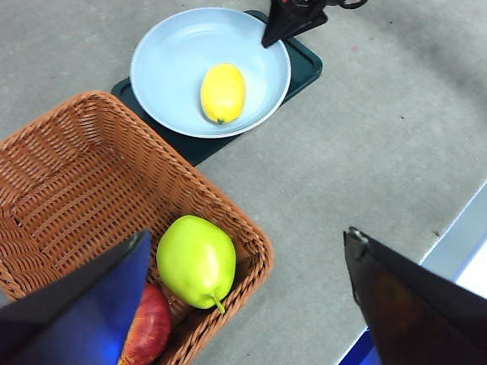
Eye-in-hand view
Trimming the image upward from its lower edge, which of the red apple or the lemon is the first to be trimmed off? The red apple.
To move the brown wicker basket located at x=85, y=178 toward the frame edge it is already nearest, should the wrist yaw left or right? Right.
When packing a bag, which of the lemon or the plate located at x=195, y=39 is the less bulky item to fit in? The lemon.
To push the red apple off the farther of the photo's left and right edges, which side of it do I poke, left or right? Left.
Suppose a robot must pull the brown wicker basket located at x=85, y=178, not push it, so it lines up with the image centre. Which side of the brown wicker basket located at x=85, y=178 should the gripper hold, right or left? Right.
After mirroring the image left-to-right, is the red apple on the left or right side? Right.
